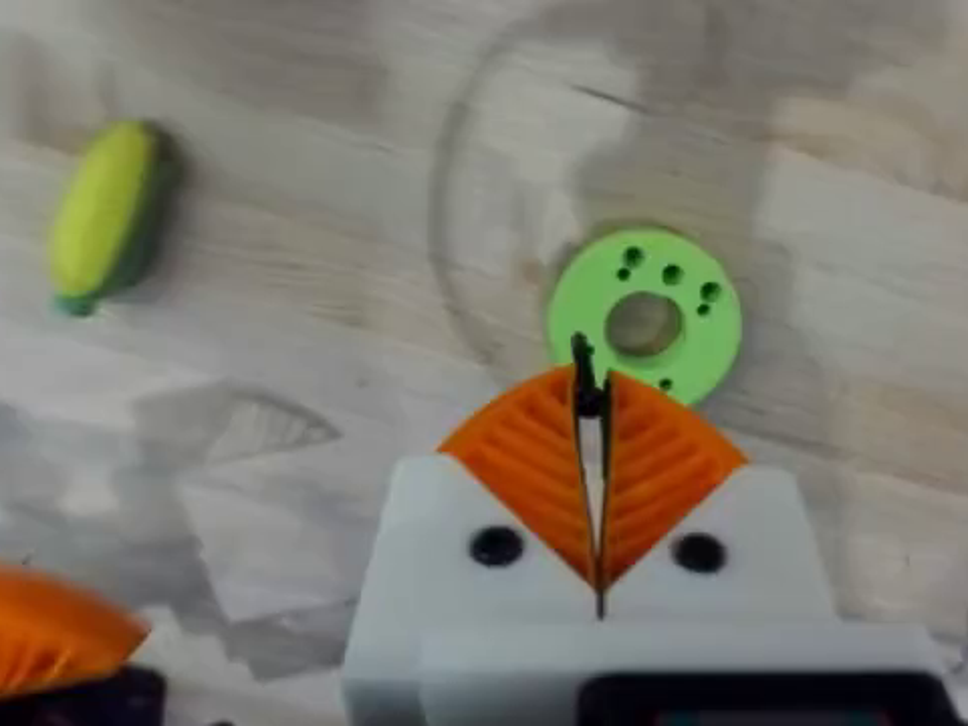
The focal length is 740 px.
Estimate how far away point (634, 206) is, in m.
0.339
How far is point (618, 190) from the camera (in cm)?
33.7
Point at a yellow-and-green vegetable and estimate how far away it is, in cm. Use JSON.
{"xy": [105, 208], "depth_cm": 31.3}
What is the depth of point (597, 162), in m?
0.332
